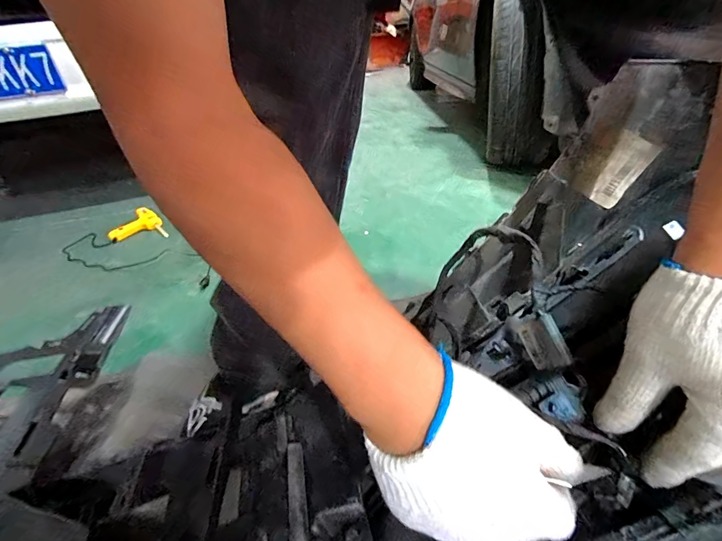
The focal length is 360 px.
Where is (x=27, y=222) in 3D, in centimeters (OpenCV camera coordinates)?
(-134.0, -19.3, 145.3)

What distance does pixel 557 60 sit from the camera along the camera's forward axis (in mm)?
1026

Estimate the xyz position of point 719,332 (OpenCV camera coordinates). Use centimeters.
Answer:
(20.5, 3.5, 20.6)

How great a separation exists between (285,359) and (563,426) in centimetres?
34.8

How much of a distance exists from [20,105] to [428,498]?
163.0cm

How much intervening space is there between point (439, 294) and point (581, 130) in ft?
0.788

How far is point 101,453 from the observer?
20.40 inches

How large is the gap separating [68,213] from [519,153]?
1756 millimetres

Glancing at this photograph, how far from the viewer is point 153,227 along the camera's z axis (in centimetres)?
120.4

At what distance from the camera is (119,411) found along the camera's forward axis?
0.585 m

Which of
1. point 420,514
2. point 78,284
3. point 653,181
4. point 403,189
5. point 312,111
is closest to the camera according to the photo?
point 420,514

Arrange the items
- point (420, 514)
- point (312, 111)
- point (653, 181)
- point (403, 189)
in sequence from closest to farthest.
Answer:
1. point (420, 514)
2. point (312, 111)
3. point (653, 181)
4. point (403, 189)

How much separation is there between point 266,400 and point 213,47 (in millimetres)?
465

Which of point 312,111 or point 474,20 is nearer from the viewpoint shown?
point 312,111

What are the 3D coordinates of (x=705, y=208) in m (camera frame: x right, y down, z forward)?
(0.220, -0.040, 0.231)

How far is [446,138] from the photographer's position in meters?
2.127

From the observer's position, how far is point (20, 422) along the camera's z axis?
0.466m

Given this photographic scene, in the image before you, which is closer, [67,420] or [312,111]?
[312,111]

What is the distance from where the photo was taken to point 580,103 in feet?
3.466

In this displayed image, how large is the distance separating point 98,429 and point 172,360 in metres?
0.149

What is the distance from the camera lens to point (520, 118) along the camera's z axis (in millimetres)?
1185

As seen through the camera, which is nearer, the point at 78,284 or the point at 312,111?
the point at 312,111

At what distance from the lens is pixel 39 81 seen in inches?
44.22
